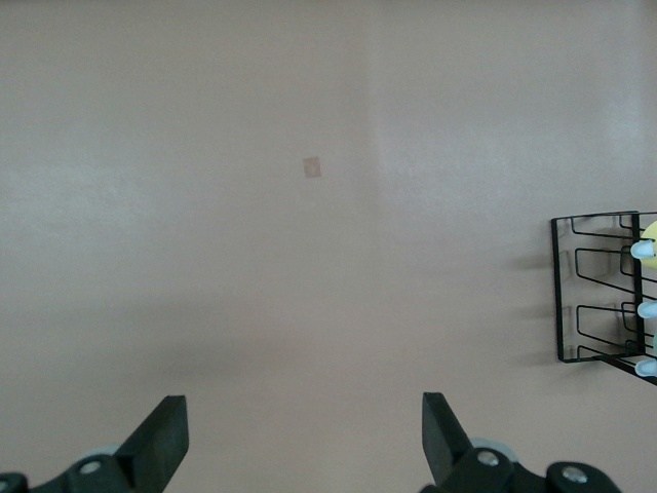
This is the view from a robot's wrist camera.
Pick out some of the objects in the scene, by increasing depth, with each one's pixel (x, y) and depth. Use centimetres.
- beige square sticker: [311, 165]; 59.3 cm
- black wire rack: [600, 288]; 61.5 cm

